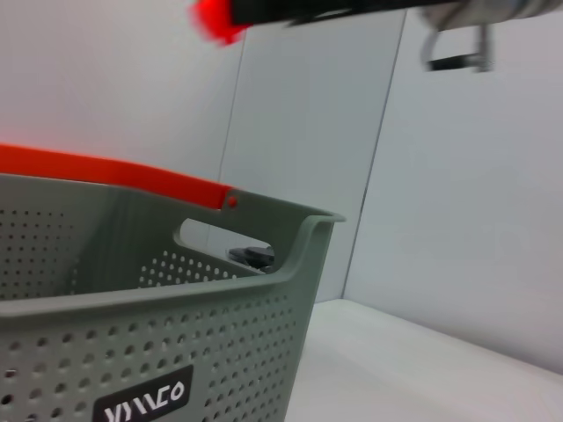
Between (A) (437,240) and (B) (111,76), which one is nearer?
(B) (111,76)

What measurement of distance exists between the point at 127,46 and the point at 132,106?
0.182 feet

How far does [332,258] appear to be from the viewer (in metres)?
0.912

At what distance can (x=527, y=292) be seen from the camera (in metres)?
0.821

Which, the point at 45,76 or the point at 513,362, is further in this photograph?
the point at 513,362

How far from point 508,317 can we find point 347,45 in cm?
48.4

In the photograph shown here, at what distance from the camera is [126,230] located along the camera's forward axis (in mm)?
503

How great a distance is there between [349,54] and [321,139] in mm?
133

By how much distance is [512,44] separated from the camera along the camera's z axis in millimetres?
828

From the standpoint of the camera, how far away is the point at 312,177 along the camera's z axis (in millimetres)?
798

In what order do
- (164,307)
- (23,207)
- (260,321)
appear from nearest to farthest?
(164,307), (260,321), (23,207)

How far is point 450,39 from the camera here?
874 millimetres

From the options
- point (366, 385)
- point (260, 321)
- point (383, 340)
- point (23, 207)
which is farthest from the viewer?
point (383, 340)

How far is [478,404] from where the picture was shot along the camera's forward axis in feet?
1.986

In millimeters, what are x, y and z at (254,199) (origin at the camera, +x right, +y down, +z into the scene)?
(-18, -13, 447)

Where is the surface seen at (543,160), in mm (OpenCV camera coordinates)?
(399, -81, 808)

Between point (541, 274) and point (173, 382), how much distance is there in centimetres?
70.9

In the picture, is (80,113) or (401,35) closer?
(80,113)

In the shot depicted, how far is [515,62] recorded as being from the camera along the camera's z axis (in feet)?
2.708

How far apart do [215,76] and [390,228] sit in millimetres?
460

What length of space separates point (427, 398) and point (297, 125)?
381 mm

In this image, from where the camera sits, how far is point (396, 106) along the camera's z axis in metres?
0.920

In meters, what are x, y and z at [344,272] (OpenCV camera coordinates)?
(0.122, 0.103, 0.957)
